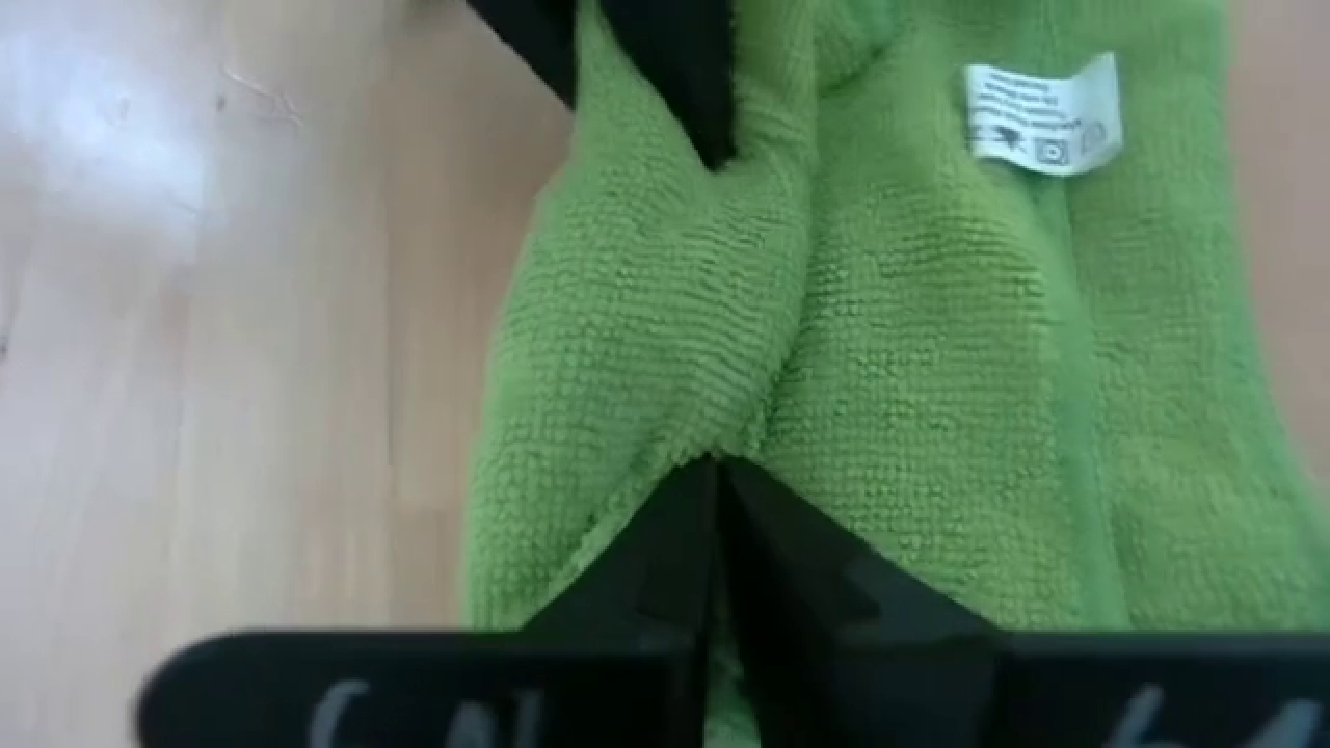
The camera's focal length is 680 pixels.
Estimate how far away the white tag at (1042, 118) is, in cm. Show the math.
Physical span: about 2.7 cm
Edge pixels: (971, 124), (1118, 112)
Span in pixels = sqrt((1118 - 971)^2 + (124 - 112)^2) = 147 px
Distance = focal length * physical span / span in pixels = 680 * 2.7 / 147 = 12.5 cm
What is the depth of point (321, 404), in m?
0.124
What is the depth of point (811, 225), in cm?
12.1
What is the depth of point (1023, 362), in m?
0.110
